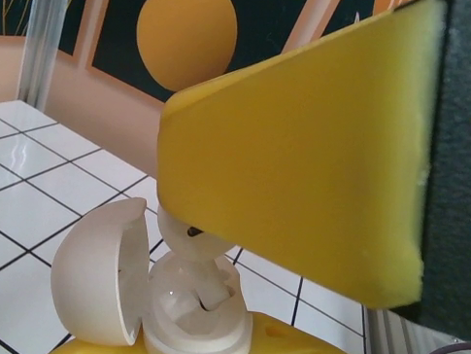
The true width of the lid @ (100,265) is 0.8 inches.
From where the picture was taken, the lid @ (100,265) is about 2.5 inches away.
